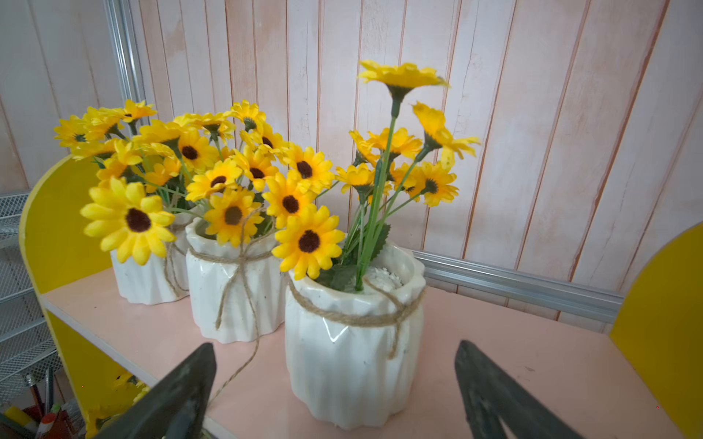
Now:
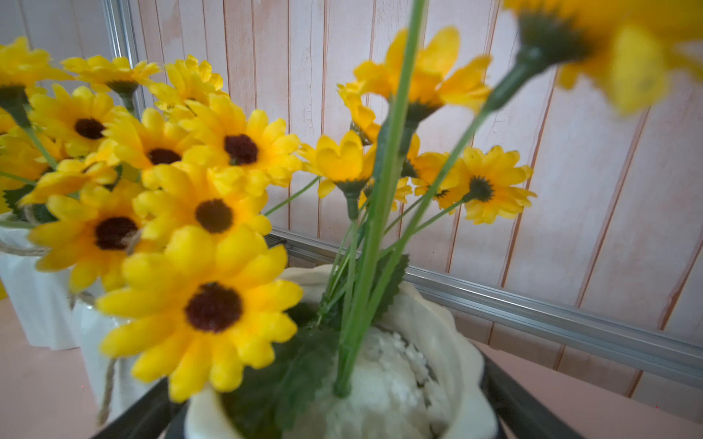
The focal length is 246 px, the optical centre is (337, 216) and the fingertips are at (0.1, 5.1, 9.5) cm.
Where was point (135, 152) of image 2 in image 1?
[245, 172]
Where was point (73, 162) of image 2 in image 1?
[200, 176]
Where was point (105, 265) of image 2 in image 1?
[231, 232]
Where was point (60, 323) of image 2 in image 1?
[155, 286]
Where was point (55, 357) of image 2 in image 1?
[150, 309]
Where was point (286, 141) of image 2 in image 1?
[325, 163]
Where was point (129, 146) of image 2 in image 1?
[242, 169]
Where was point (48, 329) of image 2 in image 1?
[146, 289]
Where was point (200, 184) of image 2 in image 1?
[284, 188]
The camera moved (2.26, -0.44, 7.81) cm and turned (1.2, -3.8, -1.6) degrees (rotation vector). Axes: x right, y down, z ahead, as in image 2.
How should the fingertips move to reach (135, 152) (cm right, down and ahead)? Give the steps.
In image 1: (245, 172)
Lens distortion: small
With the camera's turn undone = (245, 172) rotated by (-1.2, 3.8, 1.6) degrees = (265, 176)
Disparity in x = 265 - 135 = 130 px
Pixels from centre = 265 - 337 = -72 px
Depth = (focal length * move right - pixels from centre * move ahead) / disparity = (246 * 2.26 - (-72) * 7.81) / 130 = (555.96 - (-562.32)) / 130 = 1118.28 / 130 = 8.6 cm
Right of the camera = (x - centre x) * depth / focal length = (135 - 337) * 8.6 / 246 = -7.1 cm
Down from the camera = (y - centre y) * depth / focal length = (152 - 216) * 8.6 / 246 = -2.2 cm
From the fingertips = (right, down, depth) - fingertips = (-7.1, -2.2, 8.6) - (0.1, 5.1, 9.5) = (-7.2, -7.3, -0.9) cm
Is that point where the fingertips would close? no
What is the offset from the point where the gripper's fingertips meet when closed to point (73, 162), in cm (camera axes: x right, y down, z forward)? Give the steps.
In image 1: (200, 176)
Lens distortion: small
With the camera's turn undone = (200, 176) rotated by (-1.2, 3.8, 1.6) degrees = (222, 179)
Disparity in x = 222 - 73 = 149 px
Pixels from centre = 222 - 337 = -115 px
Depth = (focal length * move right - pixels from centre * move ahead) / disparity = (246 * 2.26 - (-115) * 7.81) / 149 = (555.96 - (-898.15)) / 149 = 1454.11 / 149 = 9.8 cm
Right of the camera = (x - centre x) * depth / focal length = (73 - 337) * 9.8 / 246 = -10.5 cm
Down from the camera = (y - centre y) * depth / focal length = (162 - 216) * 9.8 / 246 = -2.2 cm
From the fingertips = (right, down, depth) - fingertips = (-10.5, -2.2, 9.8) - (0.1, 5.1, 9.5) = (-10.6, -7.3, 0.3) cm
Is that point where the fingertips would close? no
